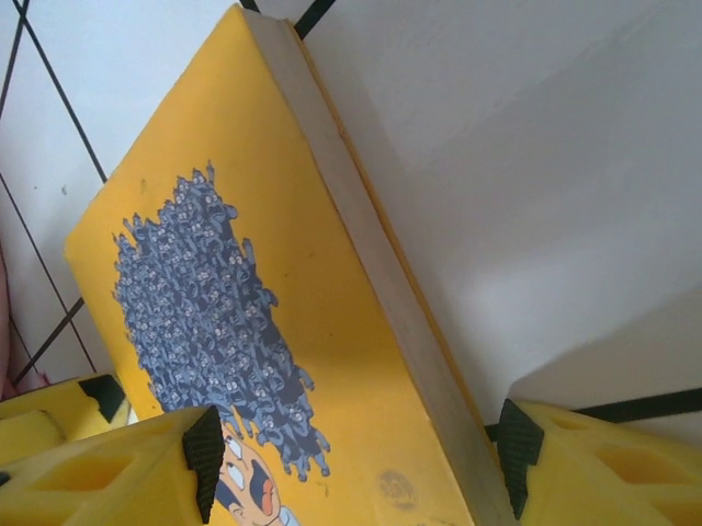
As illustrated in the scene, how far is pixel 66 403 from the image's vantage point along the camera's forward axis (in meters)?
0.20

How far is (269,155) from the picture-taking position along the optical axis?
0.09 meters

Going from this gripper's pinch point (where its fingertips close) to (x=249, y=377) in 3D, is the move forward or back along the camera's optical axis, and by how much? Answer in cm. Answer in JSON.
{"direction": "forward", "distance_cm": 2.5}

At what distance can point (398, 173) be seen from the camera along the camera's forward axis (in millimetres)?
93

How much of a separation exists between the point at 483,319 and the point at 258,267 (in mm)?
52

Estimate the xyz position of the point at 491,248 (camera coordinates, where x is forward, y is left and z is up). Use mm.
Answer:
(85, -28, 4)

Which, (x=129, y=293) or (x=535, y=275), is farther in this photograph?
(x=129, y=293)

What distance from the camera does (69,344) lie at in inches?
9.50

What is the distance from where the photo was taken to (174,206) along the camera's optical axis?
0.387 feet

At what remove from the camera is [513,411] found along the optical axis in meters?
0.09

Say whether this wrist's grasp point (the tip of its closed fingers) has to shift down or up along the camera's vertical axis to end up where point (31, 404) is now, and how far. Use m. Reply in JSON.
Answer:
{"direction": "down", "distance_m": 0.029}

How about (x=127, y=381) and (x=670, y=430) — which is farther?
(x=127, y=381)

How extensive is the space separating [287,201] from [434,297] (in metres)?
0.04

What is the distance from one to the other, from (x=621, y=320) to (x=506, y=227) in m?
0.03

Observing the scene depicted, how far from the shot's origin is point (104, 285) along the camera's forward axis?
16.0 centimetres

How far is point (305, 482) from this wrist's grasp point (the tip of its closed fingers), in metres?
0.04

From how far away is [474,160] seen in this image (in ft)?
0.27

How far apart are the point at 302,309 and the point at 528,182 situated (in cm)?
5.4

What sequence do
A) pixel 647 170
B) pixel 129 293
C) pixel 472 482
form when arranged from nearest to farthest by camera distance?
pixel 647 170 < pixel 472 482 < pixel 129 293

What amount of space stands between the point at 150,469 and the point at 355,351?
0.141 ft

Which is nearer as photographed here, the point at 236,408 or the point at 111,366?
the point at 236,408

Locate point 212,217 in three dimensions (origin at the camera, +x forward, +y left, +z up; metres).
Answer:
(0.109, 0.035, 0.013)

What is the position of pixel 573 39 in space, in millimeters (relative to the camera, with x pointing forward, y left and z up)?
(68, -35, 36)

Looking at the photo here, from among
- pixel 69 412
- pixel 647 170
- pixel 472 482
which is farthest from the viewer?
pixel 69 412

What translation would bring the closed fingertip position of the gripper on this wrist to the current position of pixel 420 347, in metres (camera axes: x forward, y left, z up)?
(-0.002, -0.013, 0.018)

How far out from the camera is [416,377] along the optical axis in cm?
8.6
